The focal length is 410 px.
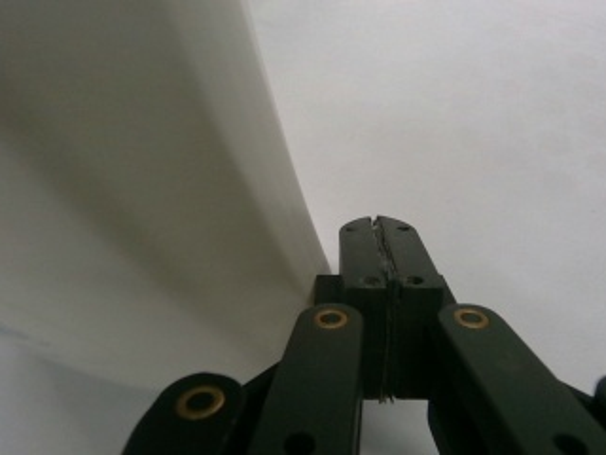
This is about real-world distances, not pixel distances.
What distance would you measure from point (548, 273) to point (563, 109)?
6.9 centimetres

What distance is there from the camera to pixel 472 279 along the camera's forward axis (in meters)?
0.117

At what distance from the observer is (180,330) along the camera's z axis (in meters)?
0.105

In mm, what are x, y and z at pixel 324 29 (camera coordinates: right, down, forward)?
(10, -89, 184)

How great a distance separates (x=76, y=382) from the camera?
119mm

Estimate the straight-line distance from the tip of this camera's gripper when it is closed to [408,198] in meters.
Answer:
0.032

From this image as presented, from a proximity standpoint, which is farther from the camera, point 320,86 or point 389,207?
point 320,86

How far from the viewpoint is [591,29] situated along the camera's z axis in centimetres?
16.3

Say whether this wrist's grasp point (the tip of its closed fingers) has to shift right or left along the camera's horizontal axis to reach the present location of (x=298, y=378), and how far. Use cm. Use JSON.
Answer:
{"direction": "left", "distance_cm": 1.9}

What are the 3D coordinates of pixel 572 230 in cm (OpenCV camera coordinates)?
(8.3, 0.1, 12.0)

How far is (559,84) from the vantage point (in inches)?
5.90

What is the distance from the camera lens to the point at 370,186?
0.454 ft

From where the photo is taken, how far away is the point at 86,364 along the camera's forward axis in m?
0.122

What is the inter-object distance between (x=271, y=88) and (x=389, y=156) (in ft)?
0.195

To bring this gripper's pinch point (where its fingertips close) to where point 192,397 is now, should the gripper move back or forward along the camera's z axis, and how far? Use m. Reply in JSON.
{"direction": "back", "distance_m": 0.053}

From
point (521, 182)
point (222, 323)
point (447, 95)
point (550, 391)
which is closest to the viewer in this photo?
point (550, 391)

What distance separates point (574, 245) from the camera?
0.118 metres

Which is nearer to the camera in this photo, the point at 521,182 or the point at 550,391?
the point at 550,391

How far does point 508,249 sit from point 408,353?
0.066 m

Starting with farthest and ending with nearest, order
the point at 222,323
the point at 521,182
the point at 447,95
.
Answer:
the point at 447,95, the point at 521,182, the point at 222,323

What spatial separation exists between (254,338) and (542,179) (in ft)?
0.345

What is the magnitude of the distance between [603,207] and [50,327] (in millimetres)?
168

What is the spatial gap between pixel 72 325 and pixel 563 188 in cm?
15.3

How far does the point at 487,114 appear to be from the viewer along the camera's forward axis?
147 millimetres

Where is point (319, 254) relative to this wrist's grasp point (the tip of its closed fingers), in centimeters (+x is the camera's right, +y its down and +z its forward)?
(-1.4, 0.1, 0.7)

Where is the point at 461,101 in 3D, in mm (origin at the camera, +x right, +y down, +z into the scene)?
(60, -48, 152)

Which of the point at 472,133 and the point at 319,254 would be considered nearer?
the point at 319,254
